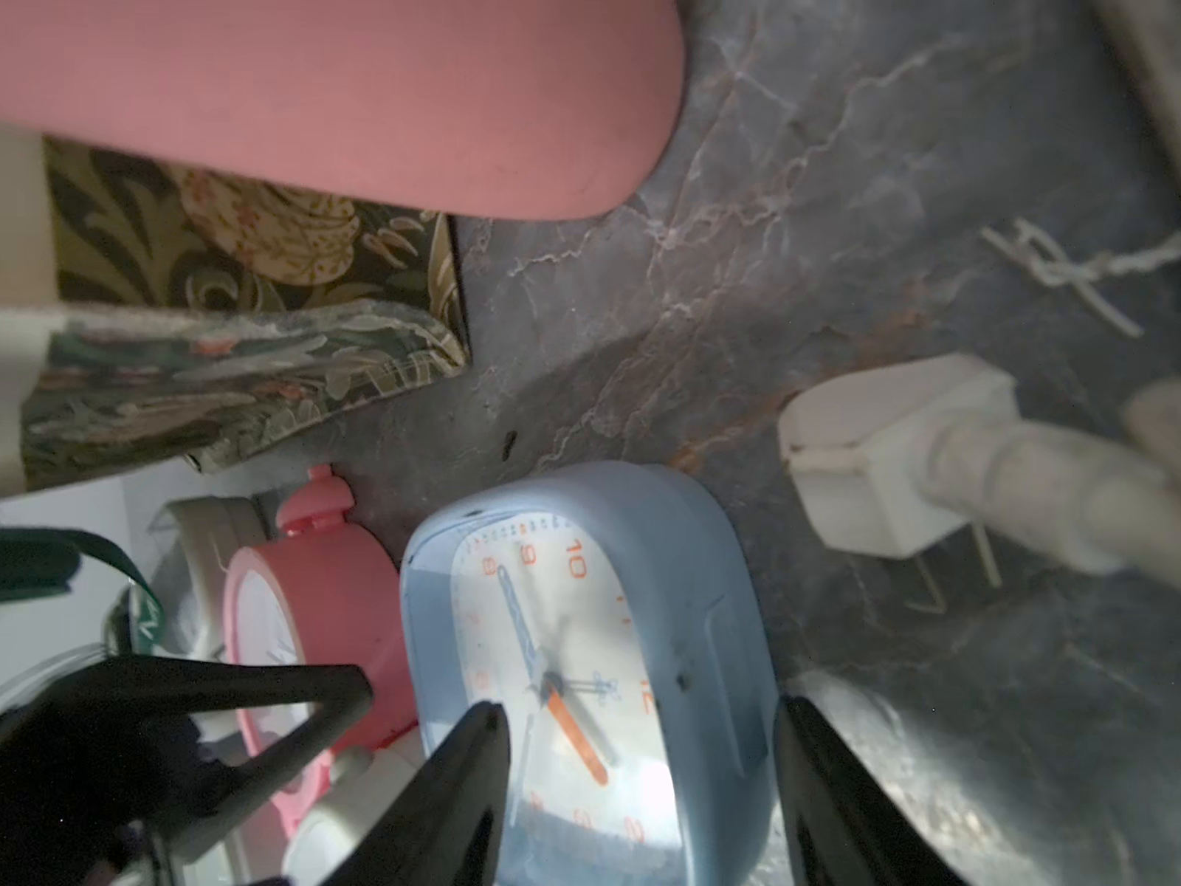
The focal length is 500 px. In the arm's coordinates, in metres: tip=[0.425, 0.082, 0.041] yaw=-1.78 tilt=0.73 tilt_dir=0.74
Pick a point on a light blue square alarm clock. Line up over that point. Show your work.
Light blue square alarm clock: pixel (583, 607)
Going straight down, the gripper lands at: (653, 715)
Error right in the picture ≈ -0.019 m
Error up in the picture ≈ 0.015 m
Picture right, in the arm's axes = (cos(yaw), sin(yaw)) = (cos(-1.78), sin(-1.78)) = (-0.208, -0.978)
Picture up, in the arm's axes = (-sin(yaw), cos(yaw)) = (0.978, -0.208)
Move = error right × picture right + error up × picture up = -0.019 × (-0.208, -0.978) + 0.015 × (0.978, -0.208) = (0.019, 0.015) m
Goal = tip + move = (0.425, 0.082) + (0.019, 0.015) = (0.444, 0.097) m
Length of the move = √(0.019² + 0.015²) = 0.024 m
Lined up to begin with (within 0.02 m)? 0.024 ≥ 0.02, so no
